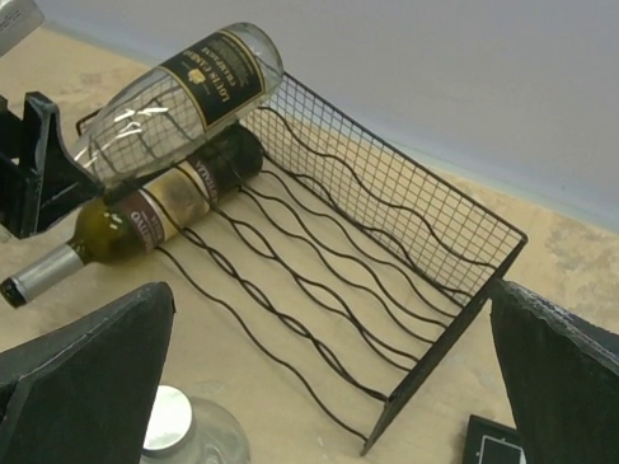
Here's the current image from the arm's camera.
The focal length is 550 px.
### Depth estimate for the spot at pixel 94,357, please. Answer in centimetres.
Estimated at 9.8 centimetres.

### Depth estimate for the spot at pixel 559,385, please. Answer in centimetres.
Estimated at 11.0 centimetres.

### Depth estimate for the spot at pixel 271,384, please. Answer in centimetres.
Estimated at 53.4 centimetres.

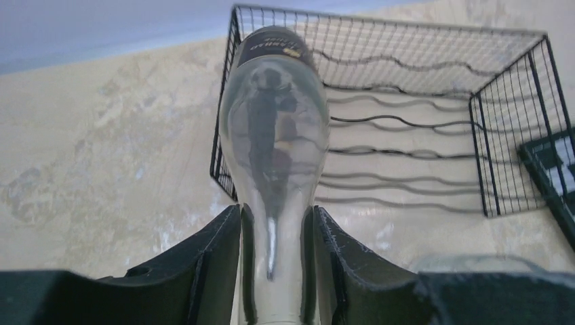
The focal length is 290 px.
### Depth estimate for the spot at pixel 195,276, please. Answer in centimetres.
Estimated at 7.2 centimetres.

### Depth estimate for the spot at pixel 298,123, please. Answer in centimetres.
Estimated at 14.3 centimetres.

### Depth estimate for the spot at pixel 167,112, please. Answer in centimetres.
Estimated at 44.0 centimetres.

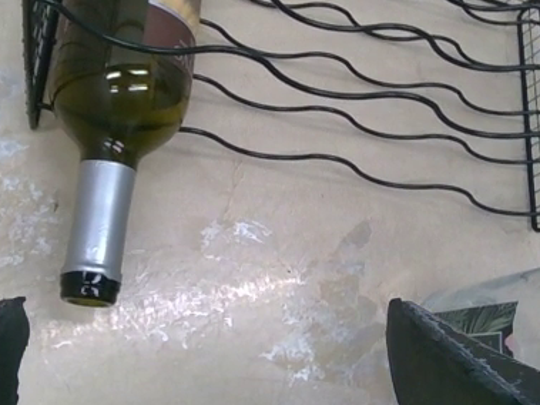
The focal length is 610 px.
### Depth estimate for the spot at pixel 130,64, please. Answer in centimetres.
Estimated at 30.1 centimetres.

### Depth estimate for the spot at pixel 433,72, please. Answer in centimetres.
Estimated at 47.8 centimetres.

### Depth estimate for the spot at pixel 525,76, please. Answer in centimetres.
Estimated at 51.1 centimetres.

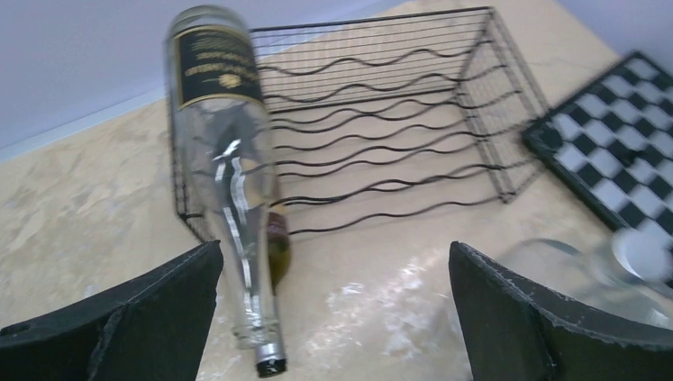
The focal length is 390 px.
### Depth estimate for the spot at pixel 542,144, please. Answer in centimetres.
Estimated at 52.3 centimetres.

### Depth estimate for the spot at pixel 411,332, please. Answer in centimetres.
Estimated at 42.6 centimetres.

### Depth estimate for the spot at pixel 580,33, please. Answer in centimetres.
Estimated at 65.8 centimetres.

